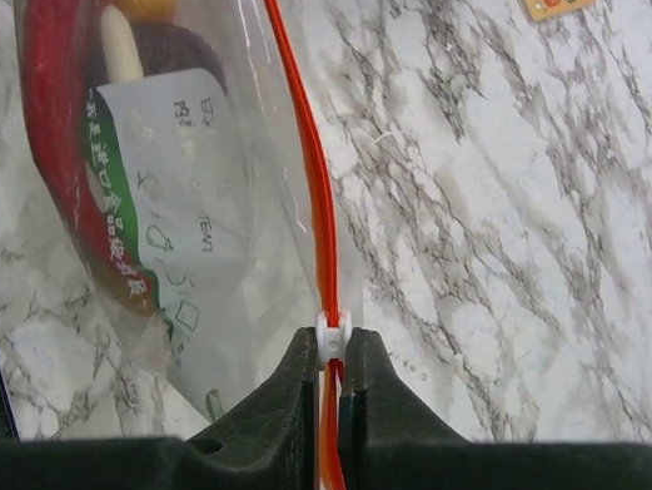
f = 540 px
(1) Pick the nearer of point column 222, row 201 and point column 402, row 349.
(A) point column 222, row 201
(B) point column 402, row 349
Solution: (A)
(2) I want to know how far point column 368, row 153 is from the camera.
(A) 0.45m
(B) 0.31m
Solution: (A)
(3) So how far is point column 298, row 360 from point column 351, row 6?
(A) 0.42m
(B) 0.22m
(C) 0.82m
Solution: (A)
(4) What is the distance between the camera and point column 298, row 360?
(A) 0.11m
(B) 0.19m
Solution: (A)
